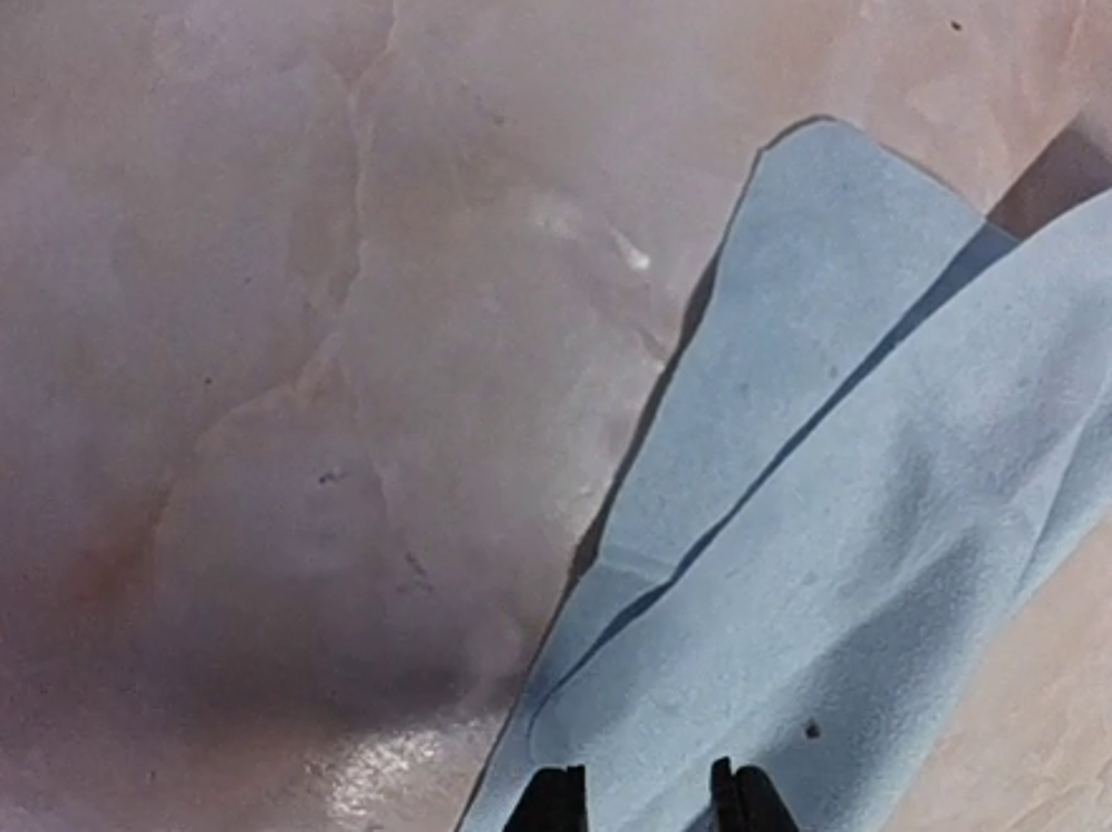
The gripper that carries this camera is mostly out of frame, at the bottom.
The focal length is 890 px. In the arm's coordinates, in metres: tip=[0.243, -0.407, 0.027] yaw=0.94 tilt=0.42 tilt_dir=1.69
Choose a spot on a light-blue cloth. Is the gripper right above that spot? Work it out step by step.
Light-blue cloth: pixel (914, 399)
Spot straight below the gripper: (604, 725)
Error right in the image ≈ 0.045 m
Error up in the image ≈ 0.040 m
Image right, in the arm's axes = (cos(yaw), sin(yaw)) = (cos(0.94), sin(0.94)) = (0.590, 0.808)
Image up, in the arm's axes = (-sin(yaw), cos(yaw)) = (-0.808, 0.590)
Move = error right · image right + error up · image up = 0.045 · (0.590, 0.808) + 0.040 · (-0.808, 0.590) = (-0.006, 0.060) m
New position = tip + move = (0.243, -0.407) + (-0.006, 0.060) = (0.237, -0.347) m
Length of the move = √((-0.006)² + 0.060²) = 0.060 m
Lined up (within 0.02 m)? 0.060 ≥ 0.02, so no
